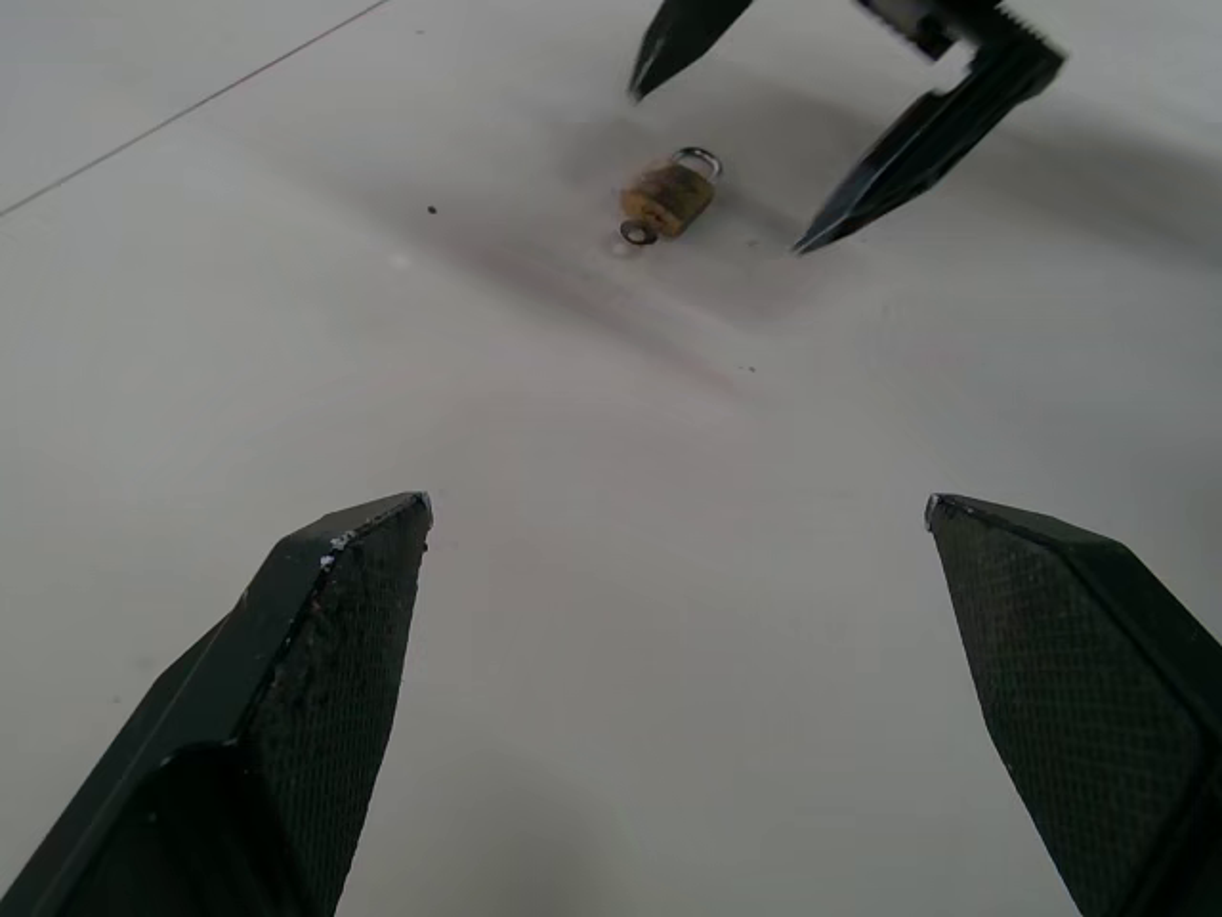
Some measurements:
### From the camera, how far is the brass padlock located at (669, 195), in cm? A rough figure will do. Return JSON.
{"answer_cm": 24}

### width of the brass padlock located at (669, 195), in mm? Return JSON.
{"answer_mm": 23}

